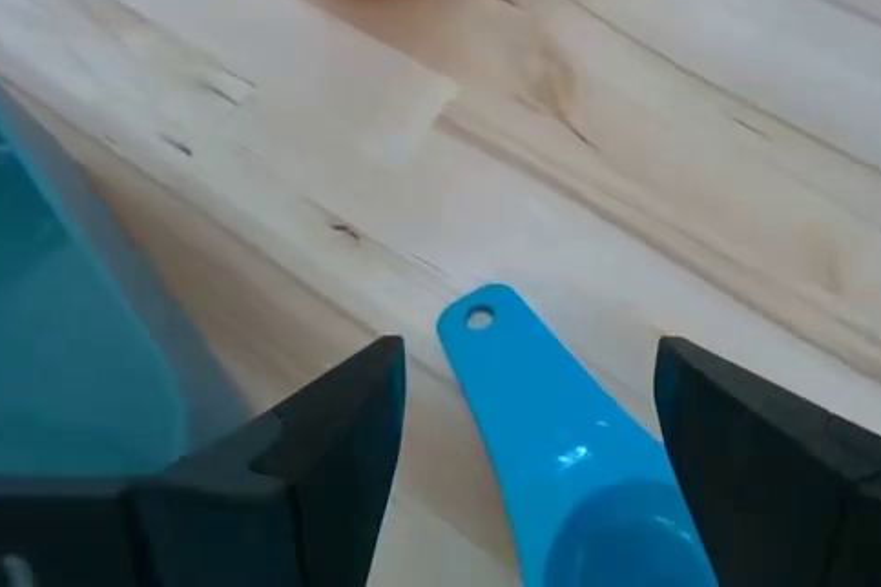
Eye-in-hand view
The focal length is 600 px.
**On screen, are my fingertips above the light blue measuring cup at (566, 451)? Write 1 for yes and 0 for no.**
1

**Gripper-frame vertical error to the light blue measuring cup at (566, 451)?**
down by 5.2 centimetres

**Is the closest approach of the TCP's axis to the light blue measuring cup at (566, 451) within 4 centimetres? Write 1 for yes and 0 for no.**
0

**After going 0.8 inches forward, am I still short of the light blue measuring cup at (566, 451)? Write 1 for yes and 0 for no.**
1

